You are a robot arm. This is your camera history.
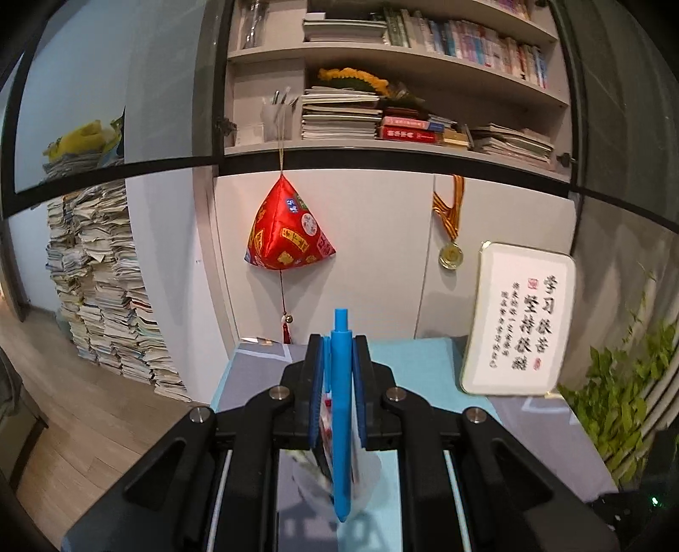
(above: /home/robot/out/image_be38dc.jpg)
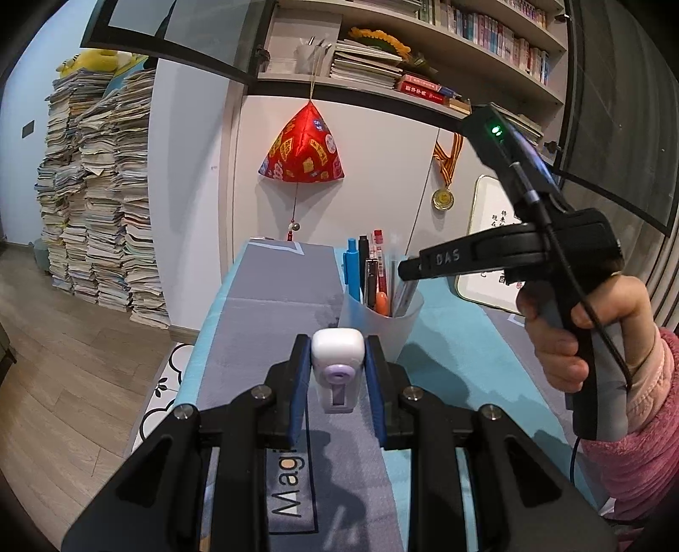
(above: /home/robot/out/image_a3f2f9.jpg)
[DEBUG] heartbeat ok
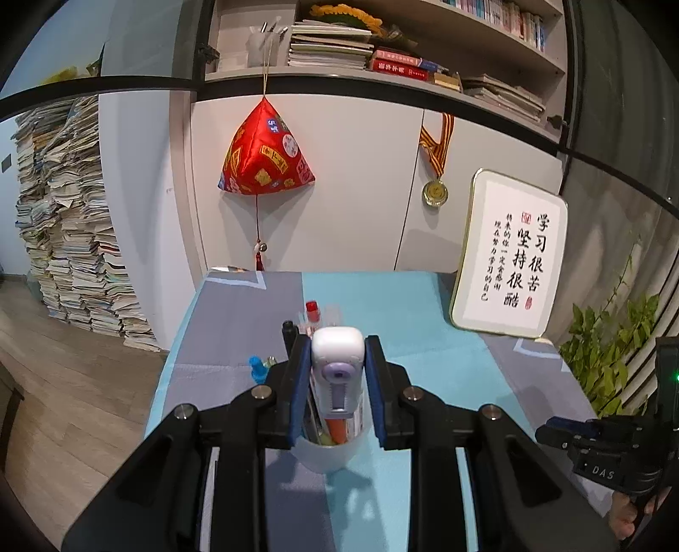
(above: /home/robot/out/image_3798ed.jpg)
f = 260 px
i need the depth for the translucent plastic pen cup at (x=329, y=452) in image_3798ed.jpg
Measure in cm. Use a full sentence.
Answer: From where the picture was taken, the translucent plastic pen cup at (x=329, y=452) in image_3798ed.jpg is about 14.0 cm away.
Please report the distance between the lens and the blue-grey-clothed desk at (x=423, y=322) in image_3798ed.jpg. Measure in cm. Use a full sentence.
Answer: From where the picture was taken, the blue-grey-clothed desk at (x=423, y=322) in image_3798ed.jpg is about 36.7 cm away.
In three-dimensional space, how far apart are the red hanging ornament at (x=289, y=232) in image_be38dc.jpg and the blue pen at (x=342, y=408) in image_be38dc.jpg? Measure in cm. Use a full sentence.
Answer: In the real scene, the red hanging ornament at (x=289, y=232) in image_be38dc.jpg and the blue pen at (x=342, y=408) in image_be38dc.jpg are separated by 39.7 cm, point to point.
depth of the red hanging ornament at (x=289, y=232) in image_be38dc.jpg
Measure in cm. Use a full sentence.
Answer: The distance from the camera to the red hanging ornament at (x=289, y=232) in image_be38dc.jpg comes out to 46.6 cm.
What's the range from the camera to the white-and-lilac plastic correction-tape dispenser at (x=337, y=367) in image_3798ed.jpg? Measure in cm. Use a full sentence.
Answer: The white-and-lilac plastic correction-tape dispenser at (x=337, y=367) in image_3798ed.jpg sits 10.8 cm from the camera.
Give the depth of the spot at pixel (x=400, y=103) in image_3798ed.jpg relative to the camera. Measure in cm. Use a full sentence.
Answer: The camera sees the spot at pixel (x=400, y=103) in image_3798ed.jpg at a depth of 47.6 cm.
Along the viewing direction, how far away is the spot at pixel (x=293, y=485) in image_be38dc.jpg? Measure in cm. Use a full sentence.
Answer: In camera coordinates, the spot at pixel (x=293, y=485) in image_be38dc.jpg has a depth of 22.8 cm.
